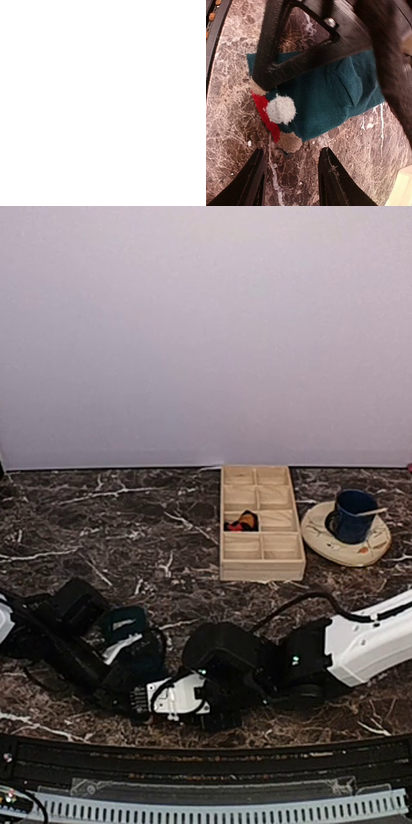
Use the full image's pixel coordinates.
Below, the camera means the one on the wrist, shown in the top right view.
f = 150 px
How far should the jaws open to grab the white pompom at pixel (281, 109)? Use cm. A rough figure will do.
2 centimetres
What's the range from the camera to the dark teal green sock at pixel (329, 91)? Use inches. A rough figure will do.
6 inches
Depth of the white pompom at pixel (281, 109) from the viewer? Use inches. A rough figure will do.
4 inches
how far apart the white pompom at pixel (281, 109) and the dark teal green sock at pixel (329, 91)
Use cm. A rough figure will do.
6 centimetres
